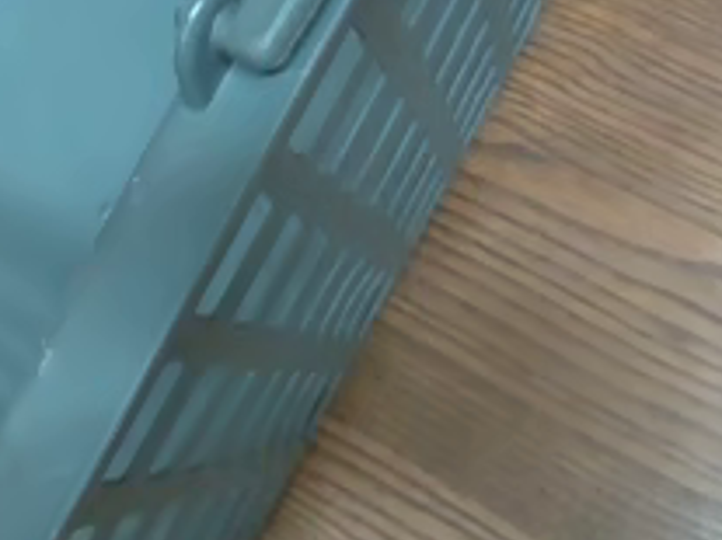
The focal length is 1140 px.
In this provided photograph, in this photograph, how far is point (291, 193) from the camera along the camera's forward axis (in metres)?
0.219

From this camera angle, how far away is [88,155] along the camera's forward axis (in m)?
0.443

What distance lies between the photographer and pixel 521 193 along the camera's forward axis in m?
0.415

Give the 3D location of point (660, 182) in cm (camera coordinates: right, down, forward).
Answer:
(10.6, -3.1, 40.3)

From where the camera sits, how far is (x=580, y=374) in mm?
402

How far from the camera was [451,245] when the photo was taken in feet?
1.374

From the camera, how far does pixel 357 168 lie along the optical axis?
262 mm

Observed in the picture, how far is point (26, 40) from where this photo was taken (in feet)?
1.498

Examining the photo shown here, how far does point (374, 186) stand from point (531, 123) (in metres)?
0.145

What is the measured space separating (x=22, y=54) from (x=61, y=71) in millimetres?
20

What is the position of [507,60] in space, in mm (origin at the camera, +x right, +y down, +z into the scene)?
(49, -71, 384)

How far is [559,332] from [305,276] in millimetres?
161

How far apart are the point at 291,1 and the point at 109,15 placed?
12.68 inches

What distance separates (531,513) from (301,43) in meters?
0.281

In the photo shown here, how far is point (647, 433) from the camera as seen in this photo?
394 mm

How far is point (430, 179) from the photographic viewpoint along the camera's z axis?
1.173 ft

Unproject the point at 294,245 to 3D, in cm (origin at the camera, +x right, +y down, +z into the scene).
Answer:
(-1.4, -0.5, 24.3)

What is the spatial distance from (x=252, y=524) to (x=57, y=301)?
12.3 cm
